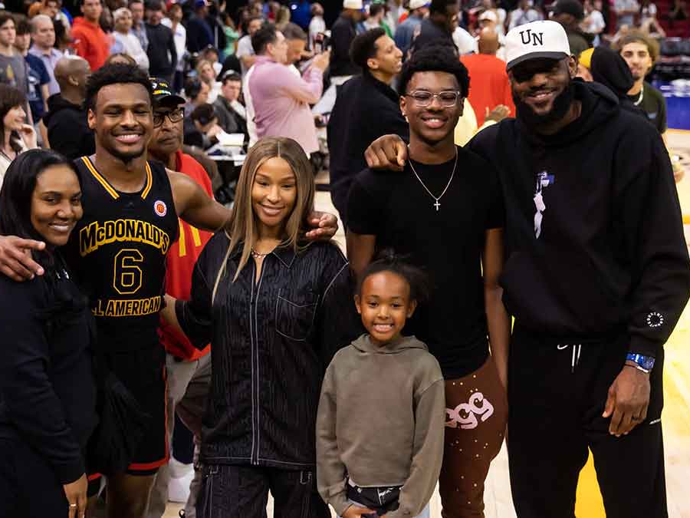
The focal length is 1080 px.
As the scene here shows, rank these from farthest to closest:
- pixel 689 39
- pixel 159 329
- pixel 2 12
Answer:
pixel 689 39
pixel 2 12
pixel 159 329

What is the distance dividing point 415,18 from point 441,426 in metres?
8.69

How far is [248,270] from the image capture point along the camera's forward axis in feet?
10.2

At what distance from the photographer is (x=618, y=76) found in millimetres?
3700

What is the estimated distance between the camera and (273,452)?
10.2 ft

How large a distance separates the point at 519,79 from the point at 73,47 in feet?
29.9

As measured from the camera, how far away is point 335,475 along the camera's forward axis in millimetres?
3062

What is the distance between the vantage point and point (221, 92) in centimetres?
1098

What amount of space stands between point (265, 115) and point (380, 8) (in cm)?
612

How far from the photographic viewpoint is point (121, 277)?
3.24 meters

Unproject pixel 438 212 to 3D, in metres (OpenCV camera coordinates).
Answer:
(0.26, -0.13, 3.06)

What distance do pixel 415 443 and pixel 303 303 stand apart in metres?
0.51

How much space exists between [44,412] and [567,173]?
5.13 ft

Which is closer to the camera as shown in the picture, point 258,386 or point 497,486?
point 258,386

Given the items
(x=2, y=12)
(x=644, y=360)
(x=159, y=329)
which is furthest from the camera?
(x=2, y=12)

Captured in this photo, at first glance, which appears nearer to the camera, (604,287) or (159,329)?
(604,287)

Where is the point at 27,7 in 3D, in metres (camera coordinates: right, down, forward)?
(-3.62, -2.87, 12.31)

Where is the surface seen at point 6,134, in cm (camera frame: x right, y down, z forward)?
(-179, -66, 570)

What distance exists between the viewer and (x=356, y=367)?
3.05 metres

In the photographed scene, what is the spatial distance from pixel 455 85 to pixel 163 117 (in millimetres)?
1423

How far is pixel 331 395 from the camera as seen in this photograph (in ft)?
10.1

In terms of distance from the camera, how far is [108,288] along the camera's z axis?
128 inches
